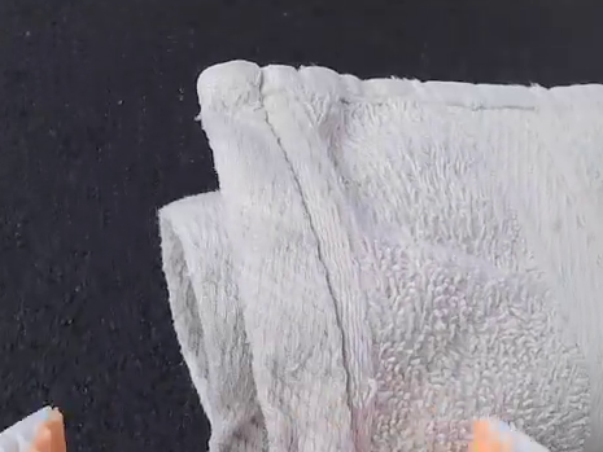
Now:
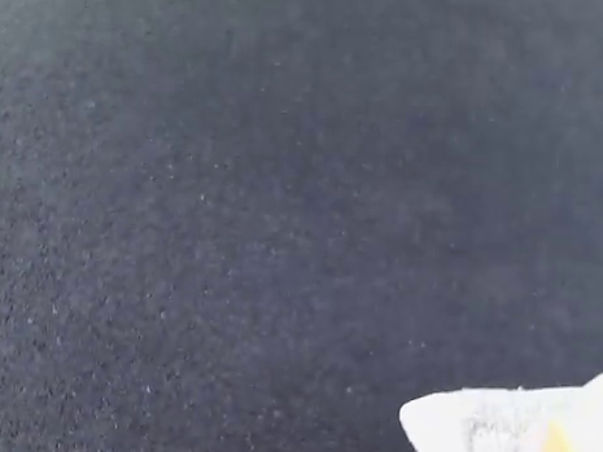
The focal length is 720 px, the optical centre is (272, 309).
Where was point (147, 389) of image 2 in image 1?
[28, 33]
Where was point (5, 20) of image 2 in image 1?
out of view
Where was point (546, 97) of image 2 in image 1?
out of view
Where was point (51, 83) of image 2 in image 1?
out of view
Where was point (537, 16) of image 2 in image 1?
out of view
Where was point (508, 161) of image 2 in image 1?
out of view
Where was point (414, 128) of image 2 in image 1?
out of view
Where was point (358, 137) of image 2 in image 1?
out of view
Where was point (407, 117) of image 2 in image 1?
out of view
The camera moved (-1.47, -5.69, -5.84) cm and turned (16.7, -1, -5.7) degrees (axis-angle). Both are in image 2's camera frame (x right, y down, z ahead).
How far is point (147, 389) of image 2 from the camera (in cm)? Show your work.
In image 1: (28, 33)
Lens distortion: too large to triangulate
Depth ≈ 24.7 cm
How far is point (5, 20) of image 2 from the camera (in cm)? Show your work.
In image 1: out of view, so can't triangulate
Depth ≈ 34.3 cm
